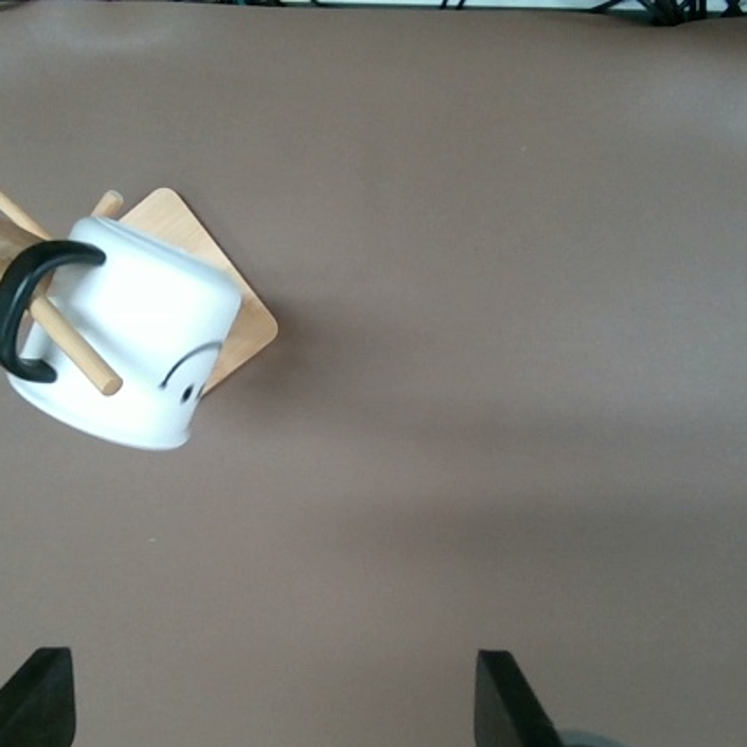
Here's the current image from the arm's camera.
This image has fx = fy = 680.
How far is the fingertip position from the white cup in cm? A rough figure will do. approximately 20 cm
